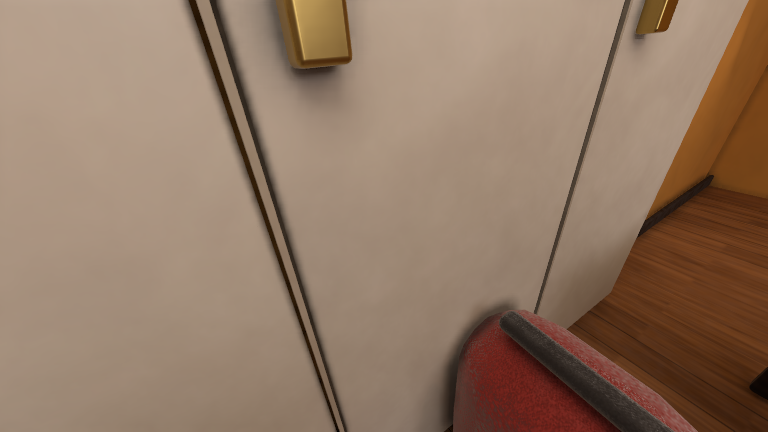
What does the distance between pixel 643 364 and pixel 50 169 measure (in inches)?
73.04

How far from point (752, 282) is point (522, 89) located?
2.18m

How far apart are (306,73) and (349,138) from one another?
3.49 inches

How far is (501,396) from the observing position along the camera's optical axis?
623 mm

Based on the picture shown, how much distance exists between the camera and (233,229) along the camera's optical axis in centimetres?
33.1

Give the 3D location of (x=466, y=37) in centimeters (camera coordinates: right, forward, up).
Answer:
(11.6, 39.0, 25.0)

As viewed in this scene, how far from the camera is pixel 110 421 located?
0.35m

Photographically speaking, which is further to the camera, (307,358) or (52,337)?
(307,358)

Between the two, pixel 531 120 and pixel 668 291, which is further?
pixel 668 291

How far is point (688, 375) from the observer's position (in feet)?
3.82

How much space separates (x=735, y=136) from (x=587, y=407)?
10.630 ft

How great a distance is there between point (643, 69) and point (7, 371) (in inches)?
47.71

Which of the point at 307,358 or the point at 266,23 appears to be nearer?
the point at 266,23

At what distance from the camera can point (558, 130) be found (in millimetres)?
604

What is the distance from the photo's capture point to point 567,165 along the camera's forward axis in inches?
27.03

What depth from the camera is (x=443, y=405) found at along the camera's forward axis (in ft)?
2.96

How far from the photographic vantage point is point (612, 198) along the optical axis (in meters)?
0.94

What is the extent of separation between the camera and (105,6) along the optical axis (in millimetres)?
213

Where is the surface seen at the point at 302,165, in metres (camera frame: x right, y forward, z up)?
(-0.100, 0.342, 0.062)

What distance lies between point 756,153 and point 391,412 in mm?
3491

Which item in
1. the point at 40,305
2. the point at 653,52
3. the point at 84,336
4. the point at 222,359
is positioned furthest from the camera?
the point at 653,52

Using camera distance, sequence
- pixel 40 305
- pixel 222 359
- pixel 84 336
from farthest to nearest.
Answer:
pixel 222 359
pixel 84 336
pixel 40 305

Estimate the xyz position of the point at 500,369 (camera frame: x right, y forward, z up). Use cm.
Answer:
(27.1, 64.6, -35.7)
